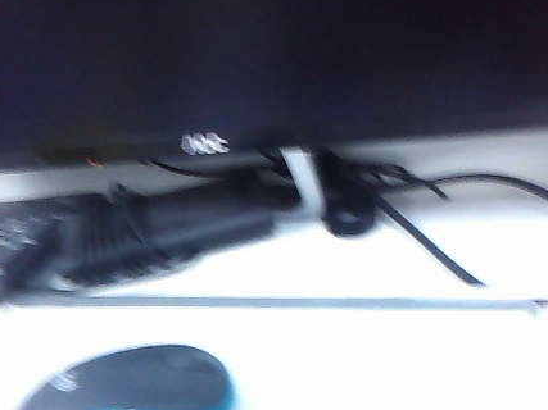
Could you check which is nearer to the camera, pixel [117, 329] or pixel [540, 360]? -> pixel [540, 360]
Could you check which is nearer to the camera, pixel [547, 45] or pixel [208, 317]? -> pixel [547, 45]
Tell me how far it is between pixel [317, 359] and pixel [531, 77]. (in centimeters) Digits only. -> 17.4
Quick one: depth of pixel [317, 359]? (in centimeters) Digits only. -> 28.9
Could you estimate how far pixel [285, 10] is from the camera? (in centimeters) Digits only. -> 29.6
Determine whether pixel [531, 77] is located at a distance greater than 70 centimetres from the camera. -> no
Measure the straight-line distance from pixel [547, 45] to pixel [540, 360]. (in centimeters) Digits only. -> 14.8
